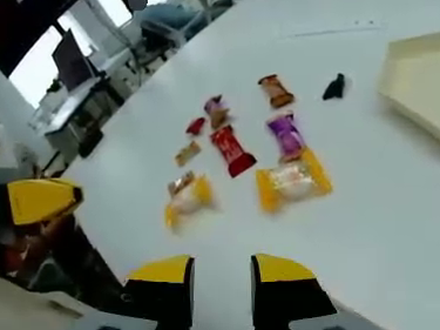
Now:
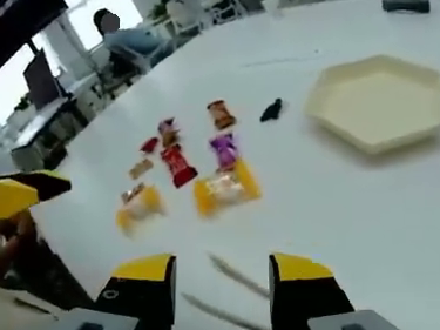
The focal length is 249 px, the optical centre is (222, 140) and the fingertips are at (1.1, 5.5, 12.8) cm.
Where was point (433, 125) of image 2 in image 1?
out of view
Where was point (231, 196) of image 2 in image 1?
[301, 192]
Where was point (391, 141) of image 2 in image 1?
out of view
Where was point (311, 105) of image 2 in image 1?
[382, 84]
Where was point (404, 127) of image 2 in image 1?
out of view
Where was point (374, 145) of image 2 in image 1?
out of view
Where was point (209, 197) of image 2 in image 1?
[274, 192]
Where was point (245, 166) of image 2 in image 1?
[313, 154]
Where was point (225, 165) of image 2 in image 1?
[290, 152]
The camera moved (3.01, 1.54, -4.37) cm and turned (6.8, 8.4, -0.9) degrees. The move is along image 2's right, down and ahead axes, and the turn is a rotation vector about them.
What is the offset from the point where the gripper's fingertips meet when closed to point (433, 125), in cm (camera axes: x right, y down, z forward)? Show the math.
In image 1: out of view, so can't triangulate
Estimated depth ≈ 19.9 cm
Right of the camera ≈ 23.0 cm
Down from the camera ≈ -1.7 cm
From the fingertips = (right, down, depth) - fingertips = (23.0, -1.7, 19.9) - (1.1, 5.5, 12.8) = (21.9, -7.2, 7.1) cm
Is that point where the fingertips would close? no
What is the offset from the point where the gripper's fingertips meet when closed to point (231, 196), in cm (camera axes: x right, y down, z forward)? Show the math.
In image 1: (301, 192)
Lens distortion: too large to triangulate
Estimated depth ≈ 28.0 cm
Right of the camera = (x - centre x) · depth / focal length = (231 - 222) · 28.0 / 249 = 1.0 cm
Down from the camera = (y - centre y) · depth / focal length = (196 - 140) · 28.0 / 249 = 6.3 cm
From the fingertips = (right, down, depth) - fingertips = (1.0, 6.3, 28.0) - (1.1, 5.5, 12.8) = (-0.1, 0.8, 15.2) cm
Is that point where the fingertips would close? no
